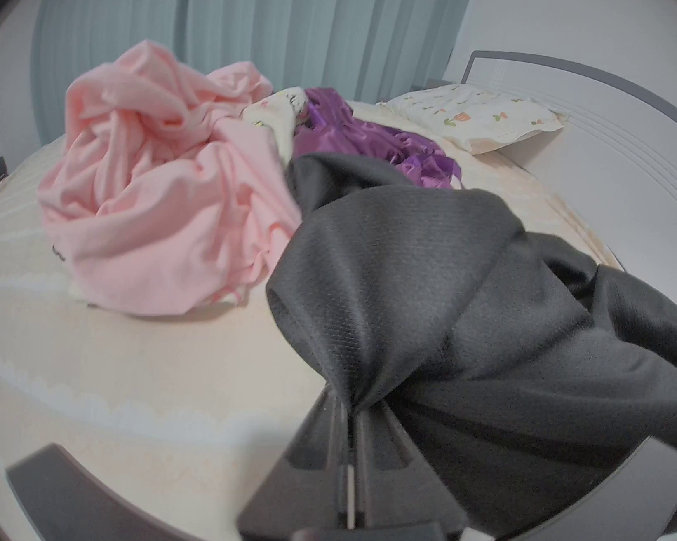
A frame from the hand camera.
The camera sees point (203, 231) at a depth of 9.0cm.
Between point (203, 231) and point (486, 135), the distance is 65.1cm.
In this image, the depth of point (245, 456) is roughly 6.5cm.
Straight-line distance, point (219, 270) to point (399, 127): 62.3cm.
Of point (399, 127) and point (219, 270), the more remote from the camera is point (399, 127).
